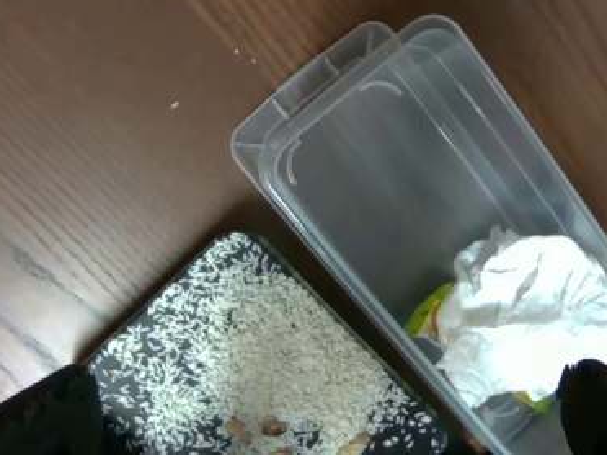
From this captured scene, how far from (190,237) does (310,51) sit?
15.3 cm

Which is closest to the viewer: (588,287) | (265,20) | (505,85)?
(588,287)

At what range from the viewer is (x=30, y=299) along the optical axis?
35.9cm

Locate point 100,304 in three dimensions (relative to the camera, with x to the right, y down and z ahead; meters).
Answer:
(-0.137, 0.052, 0.367)

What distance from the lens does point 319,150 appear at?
373 mm

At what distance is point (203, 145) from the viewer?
0.361 m

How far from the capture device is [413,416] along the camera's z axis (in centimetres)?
41.7

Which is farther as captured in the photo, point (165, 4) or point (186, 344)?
point (186, 344)

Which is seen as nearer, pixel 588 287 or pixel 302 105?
pixel 588 287

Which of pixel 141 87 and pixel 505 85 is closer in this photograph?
pixel 141 87

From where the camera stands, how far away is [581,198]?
16.31 inches

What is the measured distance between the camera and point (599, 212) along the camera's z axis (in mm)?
421

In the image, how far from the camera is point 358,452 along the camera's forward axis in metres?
0.413

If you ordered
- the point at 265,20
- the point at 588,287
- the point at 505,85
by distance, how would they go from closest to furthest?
1. the point at 588,287
2. the point at 265,20
3. the point at 505,85

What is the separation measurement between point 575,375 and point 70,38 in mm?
346

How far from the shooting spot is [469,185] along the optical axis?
39.6 centimetres

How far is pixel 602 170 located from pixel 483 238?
0.118 m

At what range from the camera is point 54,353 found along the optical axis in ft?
1.205

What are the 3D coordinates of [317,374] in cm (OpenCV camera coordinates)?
(1.1, 10.8, 39.6)

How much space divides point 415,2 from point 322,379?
0.283 meters

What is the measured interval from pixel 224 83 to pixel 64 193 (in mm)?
127

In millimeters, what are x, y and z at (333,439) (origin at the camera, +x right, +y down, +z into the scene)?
(23, 160, 408)

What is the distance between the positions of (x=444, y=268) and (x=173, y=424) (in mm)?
228
